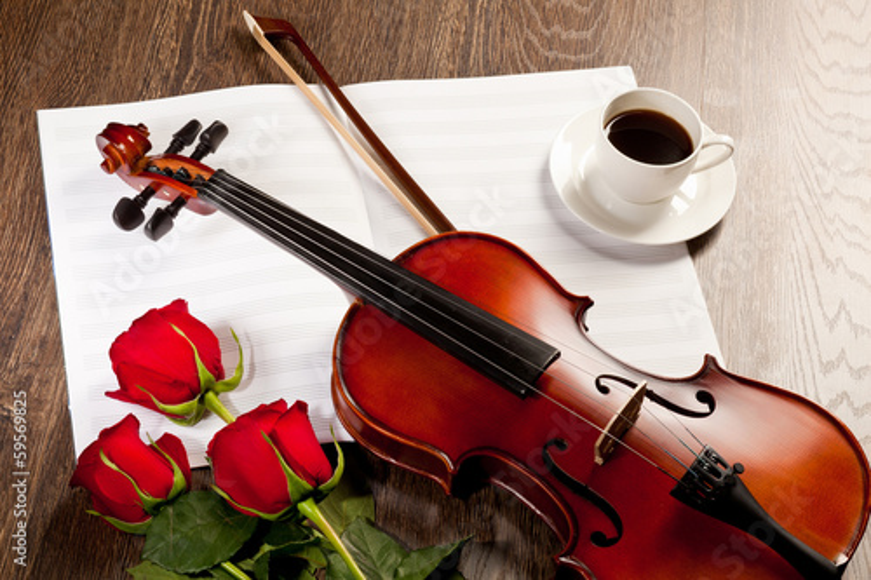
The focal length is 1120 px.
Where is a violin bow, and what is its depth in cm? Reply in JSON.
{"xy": [411, 187], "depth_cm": 82.2}
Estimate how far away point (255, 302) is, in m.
0.800
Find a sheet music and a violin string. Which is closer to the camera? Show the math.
Sheet music: at (347, 199), depth ≈ 83.5 cm
Violin string: at (290, 215), depth ≈ 75.8 cm
Depths: 75.8 < 83.5
Closer to the camera: violin string
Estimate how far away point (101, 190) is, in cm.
83.6
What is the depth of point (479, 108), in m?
0.872
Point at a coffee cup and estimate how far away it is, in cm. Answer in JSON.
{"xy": [652, 145], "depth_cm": 78.6}
